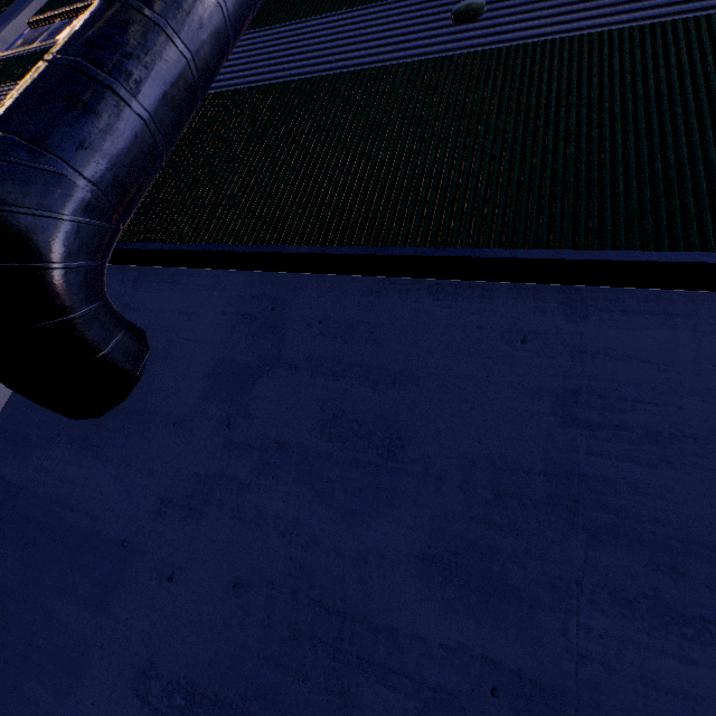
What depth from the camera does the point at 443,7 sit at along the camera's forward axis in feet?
14.5

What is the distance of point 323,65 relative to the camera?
4.59 metres

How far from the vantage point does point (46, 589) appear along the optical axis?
256 cm

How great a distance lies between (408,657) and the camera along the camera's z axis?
6.14ft

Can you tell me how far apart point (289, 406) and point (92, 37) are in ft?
10.5

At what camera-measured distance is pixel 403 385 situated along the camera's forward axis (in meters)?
2.50

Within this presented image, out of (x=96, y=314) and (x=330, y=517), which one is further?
(x=96, y=314)

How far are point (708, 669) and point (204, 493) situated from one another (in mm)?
2847

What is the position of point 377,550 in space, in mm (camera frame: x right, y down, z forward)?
(116, 1139, 2113)

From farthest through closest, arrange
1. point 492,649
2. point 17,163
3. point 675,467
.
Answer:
point 17,163 → point 675,467 → point 492,649

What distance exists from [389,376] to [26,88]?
326 centimetres

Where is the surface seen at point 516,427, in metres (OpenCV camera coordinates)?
(0.97, 0.43, 2.20)

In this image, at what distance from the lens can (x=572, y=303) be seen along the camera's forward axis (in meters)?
2.44

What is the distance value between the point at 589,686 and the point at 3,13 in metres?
17.0

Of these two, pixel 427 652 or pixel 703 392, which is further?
pixel 703 392

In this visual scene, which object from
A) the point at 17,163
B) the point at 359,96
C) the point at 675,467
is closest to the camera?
the point at 675,467

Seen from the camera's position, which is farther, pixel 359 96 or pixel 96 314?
pixel 359 96

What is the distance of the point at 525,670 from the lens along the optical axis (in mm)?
1733

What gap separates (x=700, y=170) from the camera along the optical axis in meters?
2.60

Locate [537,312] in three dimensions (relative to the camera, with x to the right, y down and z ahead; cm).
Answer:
(124, -31, 247)

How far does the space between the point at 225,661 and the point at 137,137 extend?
3.76 m

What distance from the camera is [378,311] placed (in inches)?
111

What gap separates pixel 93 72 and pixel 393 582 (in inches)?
161
